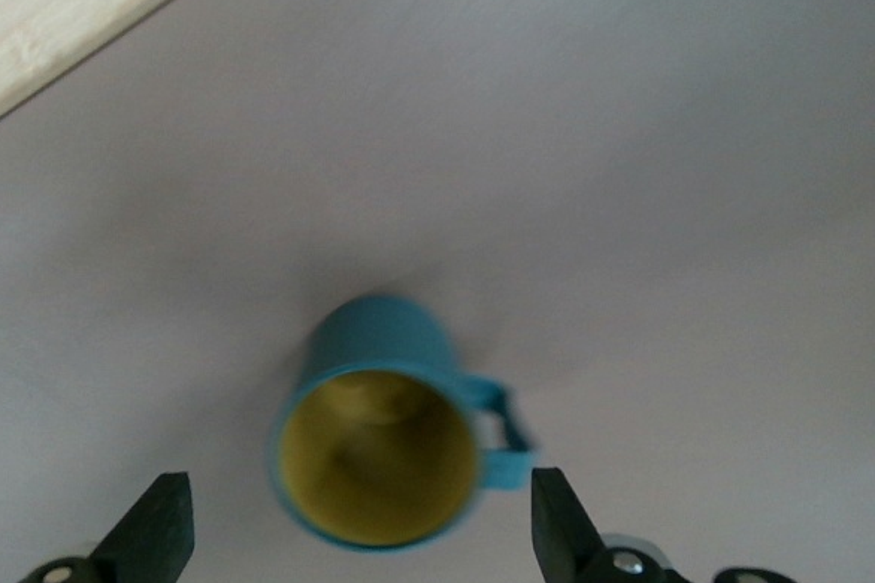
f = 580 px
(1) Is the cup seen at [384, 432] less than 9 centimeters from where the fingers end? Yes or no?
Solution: no
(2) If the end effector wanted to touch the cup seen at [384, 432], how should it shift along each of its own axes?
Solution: right 0.4 centimeters, down 3.8 centimeters and forward 12.7 centimeters
